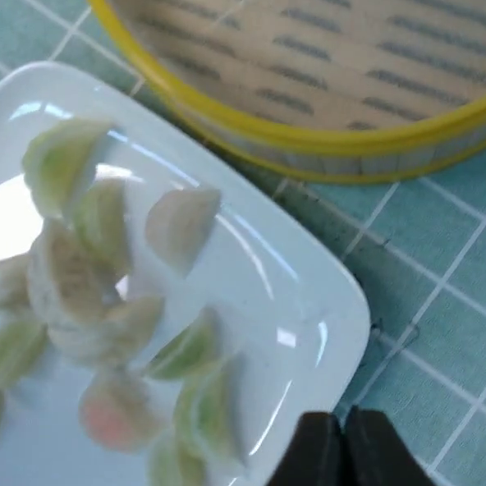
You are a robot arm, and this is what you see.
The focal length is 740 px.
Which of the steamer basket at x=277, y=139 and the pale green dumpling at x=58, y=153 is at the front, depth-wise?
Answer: The steamer basket is closest.
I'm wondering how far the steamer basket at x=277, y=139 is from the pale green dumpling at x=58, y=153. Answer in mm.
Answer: 127 millimetres or so.
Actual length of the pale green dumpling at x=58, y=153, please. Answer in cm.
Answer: Roughly 4.8 centimetres.
